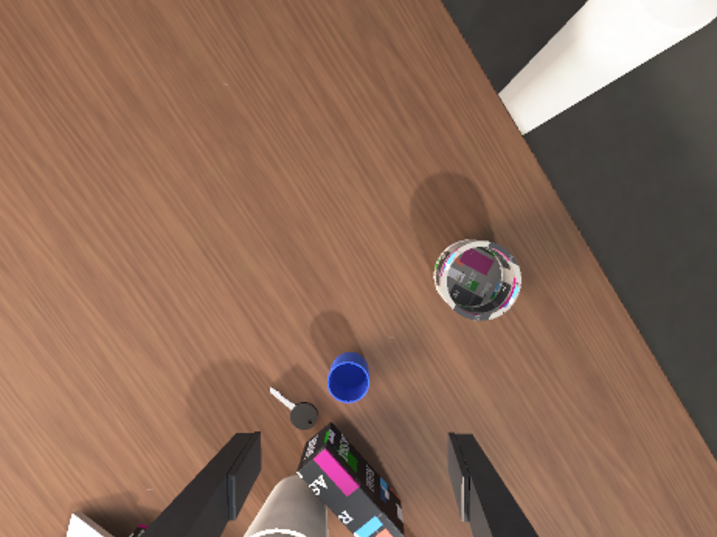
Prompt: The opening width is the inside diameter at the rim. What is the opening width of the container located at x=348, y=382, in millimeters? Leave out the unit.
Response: 35

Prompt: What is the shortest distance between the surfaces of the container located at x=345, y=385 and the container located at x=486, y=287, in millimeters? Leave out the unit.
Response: 94

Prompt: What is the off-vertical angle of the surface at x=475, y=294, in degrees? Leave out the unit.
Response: 90

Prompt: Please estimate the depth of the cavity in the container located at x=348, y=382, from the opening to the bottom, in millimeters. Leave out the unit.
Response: 29

